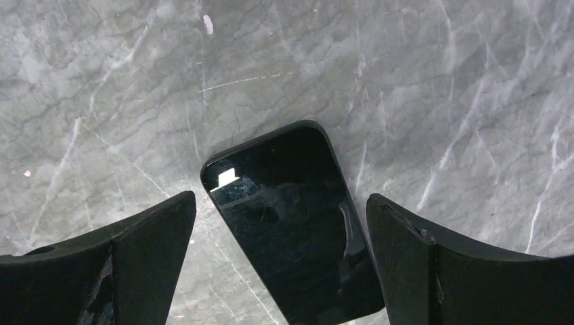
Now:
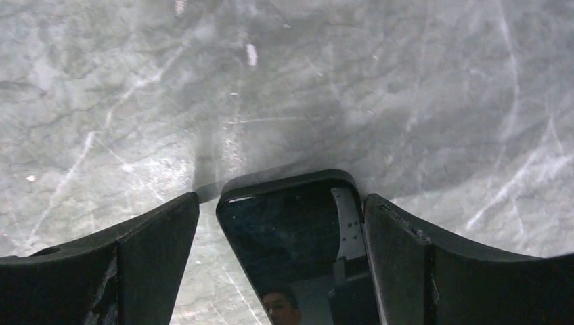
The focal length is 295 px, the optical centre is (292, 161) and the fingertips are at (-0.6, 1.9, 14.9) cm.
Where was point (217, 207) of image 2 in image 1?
[199, 175]
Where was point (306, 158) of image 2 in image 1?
[273, 116]
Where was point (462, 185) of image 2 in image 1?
[424, 123]
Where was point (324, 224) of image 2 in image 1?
[303, 175]
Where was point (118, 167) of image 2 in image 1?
[105, 150]
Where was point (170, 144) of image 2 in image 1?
[149, 120]
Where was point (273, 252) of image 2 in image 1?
[261, 214]
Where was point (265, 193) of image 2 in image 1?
[242, 150]
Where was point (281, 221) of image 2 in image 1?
[262, 177]
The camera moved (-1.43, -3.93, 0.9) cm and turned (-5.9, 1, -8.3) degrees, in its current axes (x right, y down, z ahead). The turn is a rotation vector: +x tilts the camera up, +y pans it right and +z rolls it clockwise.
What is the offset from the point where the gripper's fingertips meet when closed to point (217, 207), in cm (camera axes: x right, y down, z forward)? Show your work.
Match in image 1: (199, 175)
Lens distortion: small
With the camera's turn undone = (199, 175) rotated by (5.9, -1, 8.3) degrees = (194, 131)
Parallax in y = 131 − 207 = -76 px
Pixels from centre = 131 − 161 = -30 px
Depth = (focal length × move down − pixels from centre × move ahead) ÷ parallax = (295 × (-3.93) − (-30) × 0.9) ÷ (-76) = (-1159.35 − (-27)) ÷ (-76) = -1132.35 ÷ (-76) = 14.9 cm
Right of the camera = (x − centre x) × depth ÷ focal length = (217 − 292) × 14.9 ÷ 295 = -3.8 cm
Down from the camera = (y − centre y) × depth ÷ focal length = (207 − 161) × 14.9 ÷ 295 = 2.3 cm
Offset = (right, down, depth) − fingertips = (-3.8, 2.3, 14.9) − (-0.6, 1.9, 14.9) = (-3.2, 0.4, 0.0) cm
Between the fingers? maybe
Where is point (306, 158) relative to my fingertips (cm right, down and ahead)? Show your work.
Match in image 1: (273, 116)
Lens distortion: small
With the camera's turn undone = (273, 116) rotated by (5.9, -1, 8.3) degrees = (276, 82)
Parallax in y = 82 − 158 = -76 px
Pixels from centre = 82 − 161 = -79 px
Depth = (focal length × move down − pixels from centre × move ahead) ÷ parallax = (295 × (-3.93) − (-79) × 0.9) ÷ (-76) = (-1159.35 − (-71.1)) ÷ (-76) = -1088.25 ÷ (-76) = 14.3 cm
Right of the camera = (x − centre x) × depth ÷ focal length = (306 − 292) × 14.3 ÷ 295 = 0.7 cm
Down from the camera = (y − centre y) × depth ÷ focal length = (158 − 161) × 14.3 ÷ 295 = -0.1 cm
Offset = (right, down, depth) − fingertips = (0.7, -0.1, 14.3) − (-0.6, 1.9, 14.9) = (1.3, -2.0, -0.6) cm
Between the fingers? maybe
